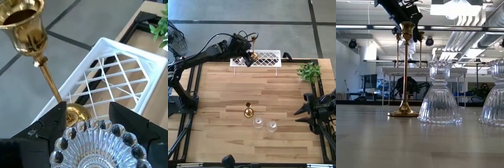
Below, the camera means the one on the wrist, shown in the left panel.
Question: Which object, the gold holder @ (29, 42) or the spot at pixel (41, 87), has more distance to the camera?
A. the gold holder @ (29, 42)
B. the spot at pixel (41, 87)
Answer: B. the spot at pixel (41, 87)

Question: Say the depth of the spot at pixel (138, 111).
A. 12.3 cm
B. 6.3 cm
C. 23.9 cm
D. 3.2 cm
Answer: C. 23.9 cm

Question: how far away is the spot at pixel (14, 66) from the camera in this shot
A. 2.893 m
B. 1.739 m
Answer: B. 1.739 m

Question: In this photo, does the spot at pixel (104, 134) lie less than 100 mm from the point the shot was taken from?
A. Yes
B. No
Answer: A. Yes

